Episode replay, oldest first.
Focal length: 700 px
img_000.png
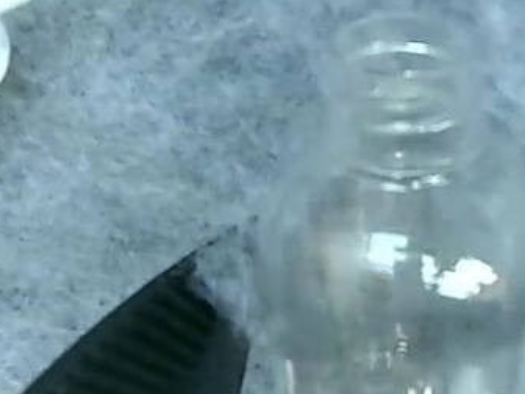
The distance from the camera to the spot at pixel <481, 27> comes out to 9.6 centimeters.
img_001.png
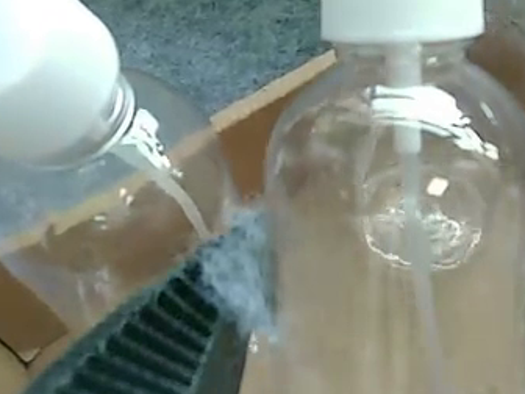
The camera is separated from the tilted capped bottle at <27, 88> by 8.4 centimeters.
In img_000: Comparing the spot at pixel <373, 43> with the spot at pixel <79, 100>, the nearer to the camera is the spot at pixel <373, 43>.
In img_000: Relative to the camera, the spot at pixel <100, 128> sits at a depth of 12.5 centimeters.
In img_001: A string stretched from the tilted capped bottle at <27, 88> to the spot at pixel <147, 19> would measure 18.3 centimeters.
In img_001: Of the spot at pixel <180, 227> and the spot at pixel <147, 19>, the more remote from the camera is the spot at pixel <147, 19>.
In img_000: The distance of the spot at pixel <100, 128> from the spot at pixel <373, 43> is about 5.2 centimeters.
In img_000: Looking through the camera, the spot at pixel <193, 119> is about 11.9 centimeters away.
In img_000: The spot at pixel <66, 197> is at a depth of 13.9 centimeters.
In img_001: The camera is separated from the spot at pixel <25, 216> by 10.8 centimeters.
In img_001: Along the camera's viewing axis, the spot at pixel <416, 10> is 9.0 centimeters out.
